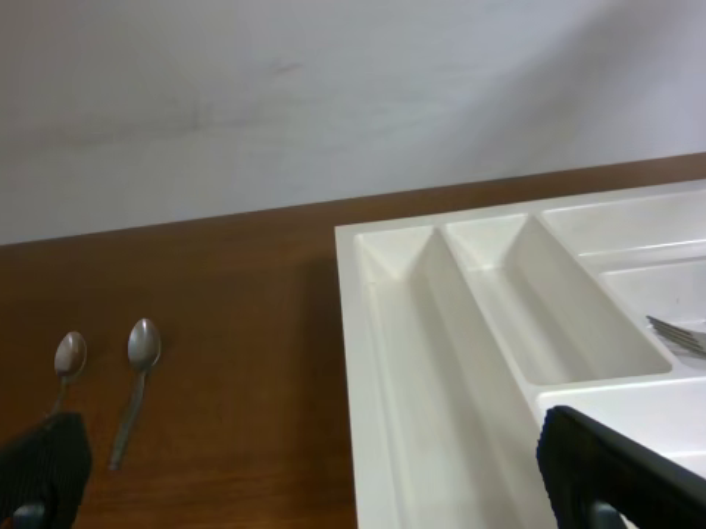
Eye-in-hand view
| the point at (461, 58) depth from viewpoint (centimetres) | 55.9 |
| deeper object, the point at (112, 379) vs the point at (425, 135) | point at (425, 135) |
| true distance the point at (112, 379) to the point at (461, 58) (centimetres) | 49.6 |
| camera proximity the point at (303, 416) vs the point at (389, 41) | point at (303, 416) |
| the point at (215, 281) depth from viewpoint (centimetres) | 48.5 |
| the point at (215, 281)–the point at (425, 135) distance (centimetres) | 31.3 |
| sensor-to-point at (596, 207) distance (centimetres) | 43.2 |
